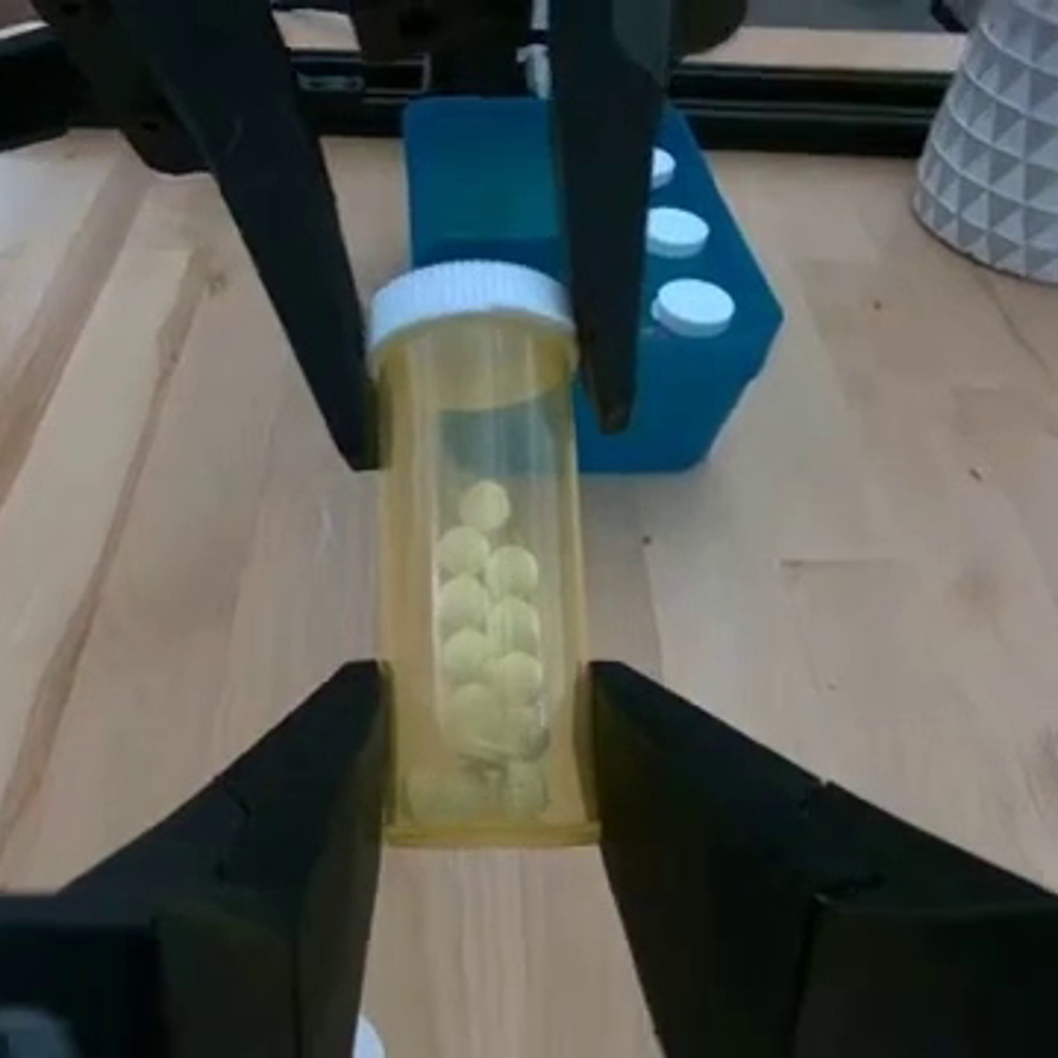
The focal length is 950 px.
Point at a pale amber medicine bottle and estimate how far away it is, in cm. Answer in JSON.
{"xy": [474, 327], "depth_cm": 11.0}
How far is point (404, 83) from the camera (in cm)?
54.1
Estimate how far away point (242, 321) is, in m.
0.424
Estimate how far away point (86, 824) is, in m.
0.265
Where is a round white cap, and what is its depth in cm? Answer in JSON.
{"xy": [695, 307], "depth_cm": 32.7}
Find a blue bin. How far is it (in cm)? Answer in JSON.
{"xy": [480, 157], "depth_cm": 43.9}
